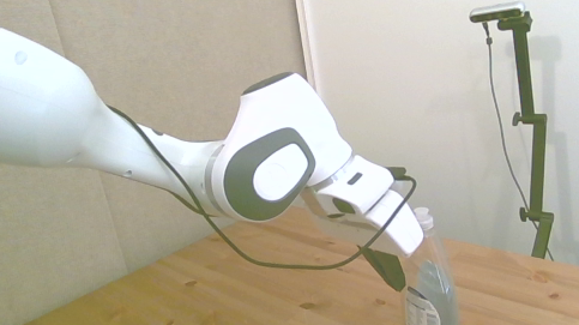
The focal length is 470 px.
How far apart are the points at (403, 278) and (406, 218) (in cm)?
15.5
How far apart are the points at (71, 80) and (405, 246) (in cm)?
37.4
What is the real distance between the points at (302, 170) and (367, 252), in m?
0.200
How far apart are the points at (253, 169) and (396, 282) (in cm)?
29.4
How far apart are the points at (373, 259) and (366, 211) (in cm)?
15.0
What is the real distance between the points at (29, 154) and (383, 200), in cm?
34.7
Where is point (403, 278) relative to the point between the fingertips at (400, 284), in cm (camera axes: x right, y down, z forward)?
0.2, -1.1, -1.0
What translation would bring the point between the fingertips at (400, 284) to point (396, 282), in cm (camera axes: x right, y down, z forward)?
-0.9, -0.9, -2.0
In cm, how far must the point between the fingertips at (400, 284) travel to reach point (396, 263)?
4.6
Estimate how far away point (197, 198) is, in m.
0.547
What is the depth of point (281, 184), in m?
0.496
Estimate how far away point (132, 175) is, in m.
0.522
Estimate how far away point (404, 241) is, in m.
0.547
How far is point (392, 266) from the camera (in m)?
0.648
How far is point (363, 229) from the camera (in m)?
0.595
